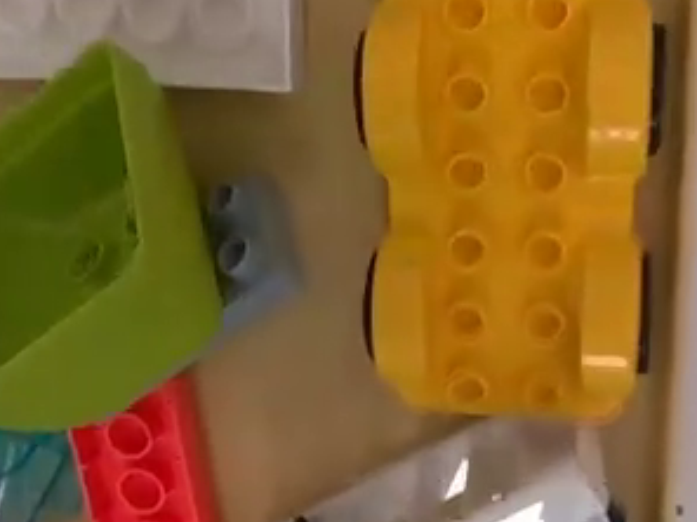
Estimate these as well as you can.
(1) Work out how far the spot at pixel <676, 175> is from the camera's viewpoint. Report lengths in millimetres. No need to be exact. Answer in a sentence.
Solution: The distance between the lens and the spot at pixel <676, 175> is 197mm.
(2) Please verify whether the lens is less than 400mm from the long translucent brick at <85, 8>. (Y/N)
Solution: Y
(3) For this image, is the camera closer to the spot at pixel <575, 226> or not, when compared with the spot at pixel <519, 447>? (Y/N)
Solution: Y
